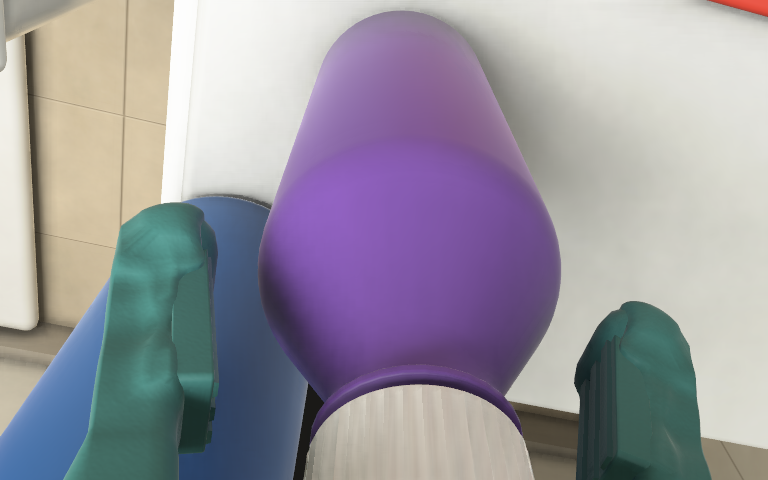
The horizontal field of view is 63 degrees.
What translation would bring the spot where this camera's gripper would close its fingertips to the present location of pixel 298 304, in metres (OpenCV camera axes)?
(-0.019, -0.001, -0.019)

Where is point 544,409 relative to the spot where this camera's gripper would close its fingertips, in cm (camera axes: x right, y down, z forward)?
(41.6, 43.3, 151.5)

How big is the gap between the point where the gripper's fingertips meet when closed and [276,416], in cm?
7.4

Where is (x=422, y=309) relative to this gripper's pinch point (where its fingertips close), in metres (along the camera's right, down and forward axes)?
(0.001, -0.001, -0.031)

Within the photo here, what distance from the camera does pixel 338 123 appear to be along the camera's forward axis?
12.5 cm

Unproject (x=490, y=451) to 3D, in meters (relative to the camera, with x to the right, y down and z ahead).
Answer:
(0.012, 0.025, 0.072)

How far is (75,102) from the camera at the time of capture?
4.013ft

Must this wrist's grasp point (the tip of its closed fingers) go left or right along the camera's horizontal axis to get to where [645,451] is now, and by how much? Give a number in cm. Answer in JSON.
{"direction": "right", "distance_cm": 3.3}

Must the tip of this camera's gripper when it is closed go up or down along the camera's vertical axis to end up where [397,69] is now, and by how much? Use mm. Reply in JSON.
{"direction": "up", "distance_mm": 51}

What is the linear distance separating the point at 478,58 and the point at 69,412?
0.17 m

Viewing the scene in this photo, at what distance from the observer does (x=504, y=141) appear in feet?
0.41

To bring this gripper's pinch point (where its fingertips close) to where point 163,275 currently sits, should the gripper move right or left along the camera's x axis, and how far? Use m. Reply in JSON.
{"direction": "left", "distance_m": 0.039}

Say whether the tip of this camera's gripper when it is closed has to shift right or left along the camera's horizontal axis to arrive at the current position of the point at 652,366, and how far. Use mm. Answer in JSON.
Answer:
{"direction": "right", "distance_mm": 42}

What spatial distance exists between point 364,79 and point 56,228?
55.79 inches

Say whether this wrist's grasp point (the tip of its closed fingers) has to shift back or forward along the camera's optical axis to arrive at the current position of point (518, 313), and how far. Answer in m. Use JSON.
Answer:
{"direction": "back", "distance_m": 0.021}

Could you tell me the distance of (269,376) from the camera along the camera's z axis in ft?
0.60

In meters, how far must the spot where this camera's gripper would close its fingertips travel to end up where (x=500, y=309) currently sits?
0.03

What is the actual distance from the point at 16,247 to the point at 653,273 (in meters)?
1.39

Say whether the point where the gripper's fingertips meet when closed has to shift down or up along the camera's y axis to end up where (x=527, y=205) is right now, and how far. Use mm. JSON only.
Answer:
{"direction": "up", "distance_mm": 17}

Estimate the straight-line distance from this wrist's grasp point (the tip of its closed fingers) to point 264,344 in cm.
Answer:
8.0
